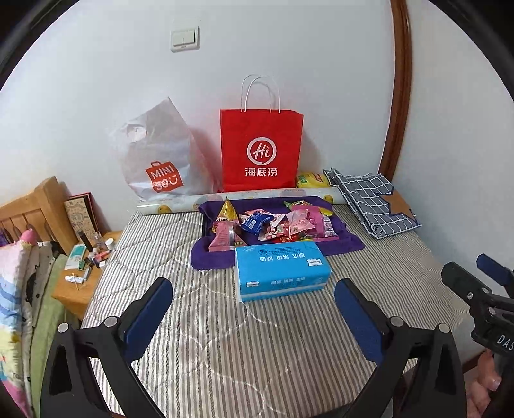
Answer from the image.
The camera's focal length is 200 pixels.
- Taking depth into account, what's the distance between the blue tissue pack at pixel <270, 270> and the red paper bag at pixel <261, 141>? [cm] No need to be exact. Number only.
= 37
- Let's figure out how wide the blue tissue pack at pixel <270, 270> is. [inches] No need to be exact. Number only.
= 4
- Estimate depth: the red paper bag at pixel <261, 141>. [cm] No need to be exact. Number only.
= 51
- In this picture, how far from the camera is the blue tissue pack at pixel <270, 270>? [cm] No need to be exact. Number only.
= 30
